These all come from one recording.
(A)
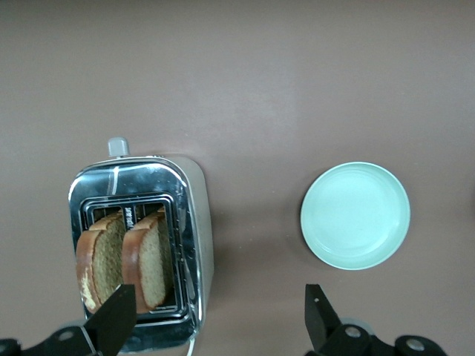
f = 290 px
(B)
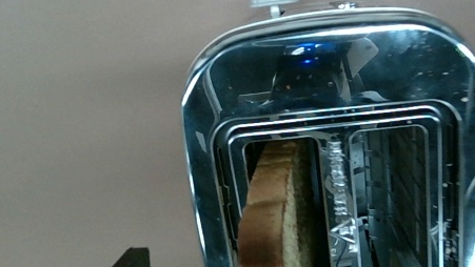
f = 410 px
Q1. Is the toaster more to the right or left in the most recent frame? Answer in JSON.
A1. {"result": "right"}

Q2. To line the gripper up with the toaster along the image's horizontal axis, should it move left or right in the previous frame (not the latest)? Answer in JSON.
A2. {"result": "left"}

